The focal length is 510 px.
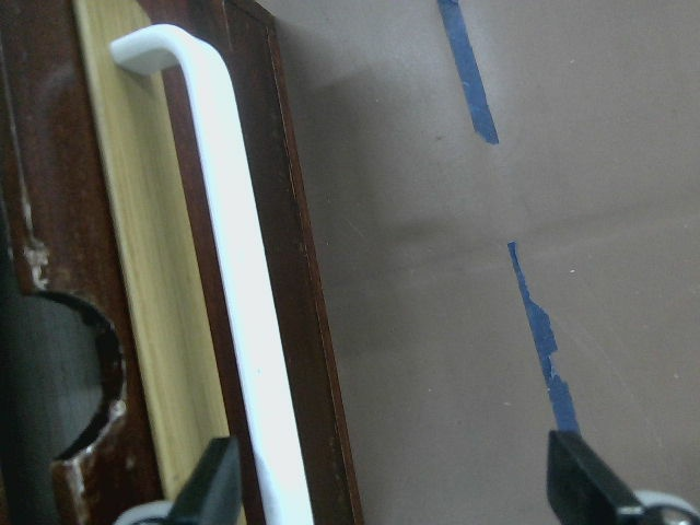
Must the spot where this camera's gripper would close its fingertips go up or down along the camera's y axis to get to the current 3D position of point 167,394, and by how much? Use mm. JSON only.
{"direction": "up", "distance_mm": 22}

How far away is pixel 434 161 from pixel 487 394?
0.426 feet

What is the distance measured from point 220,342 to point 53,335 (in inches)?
3.76

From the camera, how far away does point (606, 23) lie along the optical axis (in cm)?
24.2

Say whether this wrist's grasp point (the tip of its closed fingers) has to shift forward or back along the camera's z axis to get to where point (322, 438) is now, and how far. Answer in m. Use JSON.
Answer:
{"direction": "forward", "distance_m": 0.118}

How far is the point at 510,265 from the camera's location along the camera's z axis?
26.5 centimetres

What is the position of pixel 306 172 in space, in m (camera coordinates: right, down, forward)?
(-0.030, -0.053, 0.307)

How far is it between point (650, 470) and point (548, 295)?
0.319 feet

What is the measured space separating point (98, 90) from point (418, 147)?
0.175 metres

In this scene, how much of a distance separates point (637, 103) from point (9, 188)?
0.253 meters

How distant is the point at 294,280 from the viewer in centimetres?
28.0

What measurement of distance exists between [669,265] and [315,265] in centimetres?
18.5

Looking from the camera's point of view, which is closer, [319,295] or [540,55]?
[540,55]

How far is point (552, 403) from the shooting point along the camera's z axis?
0.858ft

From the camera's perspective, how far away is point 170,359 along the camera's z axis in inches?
5.73

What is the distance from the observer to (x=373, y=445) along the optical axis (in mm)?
300

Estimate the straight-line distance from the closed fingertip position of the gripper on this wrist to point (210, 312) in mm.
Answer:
73

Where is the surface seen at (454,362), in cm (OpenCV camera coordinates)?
(5.4, 5.7, 27.9)

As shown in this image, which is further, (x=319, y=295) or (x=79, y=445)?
(x=319, y=295)

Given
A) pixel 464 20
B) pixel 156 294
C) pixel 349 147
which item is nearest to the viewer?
pixel 156 294

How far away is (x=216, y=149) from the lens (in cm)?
13.6

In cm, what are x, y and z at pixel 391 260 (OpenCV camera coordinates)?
(2.0, 0.1, 29.0)

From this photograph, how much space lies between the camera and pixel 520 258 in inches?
10.37

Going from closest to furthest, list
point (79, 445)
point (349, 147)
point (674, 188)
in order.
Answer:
point (79, 445) < point (674, 188) < point (349, 147)

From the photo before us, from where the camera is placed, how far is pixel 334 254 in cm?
30.3

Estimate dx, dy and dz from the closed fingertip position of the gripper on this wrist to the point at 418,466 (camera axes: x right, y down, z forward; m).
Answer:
(0.025, 0.059, 0.131)
